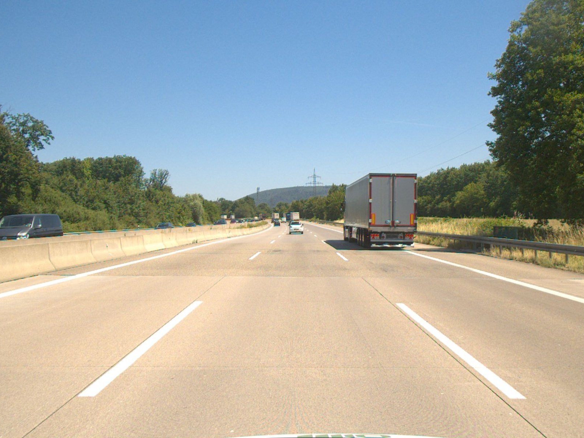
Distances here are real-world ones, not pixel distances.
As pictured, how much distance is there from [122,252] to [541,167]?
906 inches

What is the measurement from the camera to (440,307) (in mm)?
10446

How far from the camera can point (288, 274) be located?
55.4 ft

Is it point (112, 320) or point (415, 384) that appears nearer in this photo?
point (415, 384)

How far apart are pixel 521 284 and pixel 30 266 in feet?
41.8

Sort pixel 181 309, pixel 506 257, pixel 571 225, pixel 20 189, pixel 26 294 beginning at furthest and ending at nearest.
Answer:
pixel 20 189
pixel 571 225
pixel 506 257
pixel 26 294
pixel 181 309

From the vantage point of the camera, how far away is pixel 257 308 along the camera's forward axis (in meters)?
10.4

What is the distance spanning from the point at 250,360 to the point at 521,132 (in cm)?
2514

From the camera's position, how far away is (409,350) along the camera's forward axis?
279 inches

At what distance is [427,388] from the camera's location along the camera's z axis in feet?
17.6

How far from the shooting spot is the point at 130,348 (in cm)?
714

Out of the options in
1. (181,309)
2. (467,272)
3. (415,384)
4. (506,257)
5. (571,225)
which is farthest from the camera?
(571,225)

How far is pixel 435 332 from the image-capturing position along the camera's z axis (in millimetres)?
8151

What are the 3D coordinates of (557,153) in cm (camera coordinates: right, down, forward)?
(1343, -316, 2930)

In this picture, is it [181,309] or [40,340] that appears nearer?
[40,340]

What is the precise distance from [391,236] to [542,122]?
10.0 m

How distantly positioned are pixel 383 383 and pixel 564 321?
4771mm

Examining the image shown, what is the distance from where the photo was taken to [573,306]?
418 inches

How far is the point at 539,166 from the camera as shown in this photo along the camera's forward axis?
2823cm

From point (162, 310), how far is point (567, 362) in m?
6.46

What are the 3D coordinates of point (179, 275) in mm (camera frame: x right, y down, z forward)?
(-3093, 1493, 16396)

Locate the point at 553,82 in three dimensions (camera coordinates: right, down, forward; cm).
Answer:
(1327, -661, 2939)

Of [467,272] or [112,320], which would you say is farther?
[467,272]
